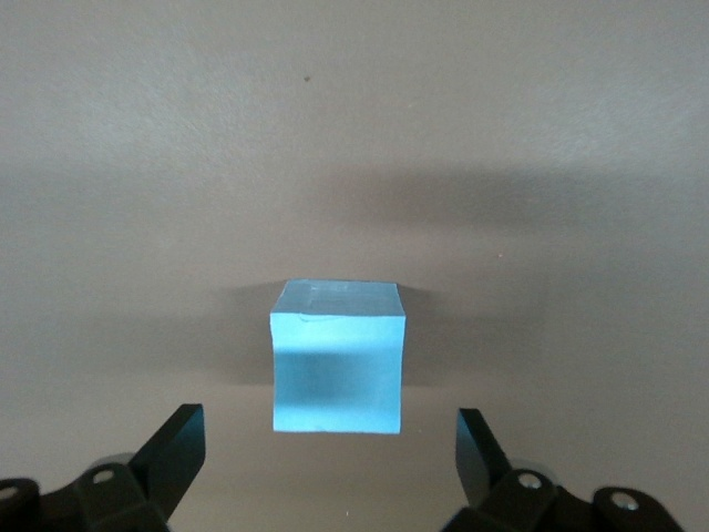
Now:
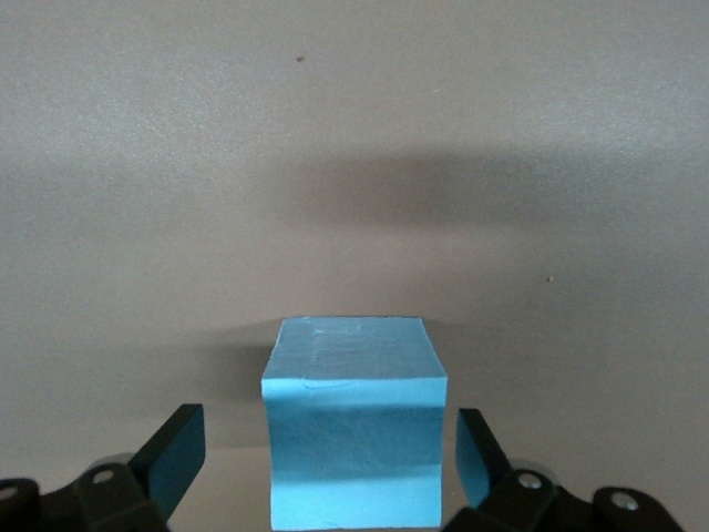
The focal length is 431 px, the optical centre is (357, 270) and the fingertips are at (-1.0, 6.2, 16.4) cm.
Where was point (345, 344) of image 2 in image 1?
[333, 296]
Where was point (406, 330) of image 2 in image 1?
[382, 290]
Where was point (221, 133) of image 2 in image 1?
[244, 133]
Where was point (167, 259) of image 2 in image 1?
[200, 229]
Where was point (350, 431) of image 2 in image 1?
[334, 355]
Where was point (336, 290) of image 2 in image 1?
[331, 263]
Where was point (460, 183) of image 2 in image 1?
[445, 191]
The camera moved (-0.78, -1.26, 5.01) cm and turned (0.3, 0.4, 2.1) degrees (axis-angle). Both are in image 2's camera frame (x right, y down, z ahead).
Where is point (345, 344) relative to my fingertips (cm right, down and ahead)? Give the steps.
Same point in image 1: (333, 296)
Lens distortion: small
Without the rotation = (333, 296) rotated by (-0.3, -0.4, -2.1) degrees = (331, 299)
Disparity in y = 299 - 344 = -45 px
Pixels from centre = 299 - 270 = 29 px
Depth = (focal length * move down - pixels from centre * move ahead) / disparity = (431 * (-1.26) - 29 * 5.01) / (-45) = (-543.06 - 145.29) / (-45) = -688.35 / (-45) = 15.3 cm
Right of the camera = (x - centre x) * depth / focal length = (345 - 357) * 15.3 / 431 = -0.4 cm
Down from the camera = (y - centre y) * depth / focal length = (344 - 270) * 15.3 / 431 = 2.6 cm
From the fingertips = (right, down, depth) - fingertips = (-0.4, 2.6, 15.3) - (-1.0, 6.2, 16.4) = (0.6, -3.6, -1.1) cm
Would closing now pinch that exact spot? no
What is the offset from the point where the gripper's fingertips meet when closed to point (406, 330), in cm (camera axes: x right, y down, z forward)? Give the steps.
Same point in image 1: (382, 290)
Lens distortion: small
Without the rotation = (382, 290) rotated by (-0.3, -0.4, -2.1) degrees = (380, 291)
Disparity in y = 291 - 330 = -39 px
Pixels from centre = 291 - 270 = 21 px
Depth = (focal length * move down - pixels from centre * move ahead) / disparity = (431 * (-1.26) - 21 * 5.01) / (-39) = (-543.06 - 105.21) / (-39) = -648.27 / (-39) = 16.6 cm
Right of the camera = (x - centre x) * depth / focal length = (406 - 357) * 16.6 / 431 = 1.9 cm
Down from the camera = (y - centre y) * depth / focal length = (330 - 270) * 16.6 / 431 = 2.3 cm
From the fingertips = (right, down, depth) - fingertips = (1.9, 2.3, 16.6) - (-1.0, 6.2, 16.4) = (2.9, -3.9, 0.2) cm
Would closing now pinch that exact spot? no
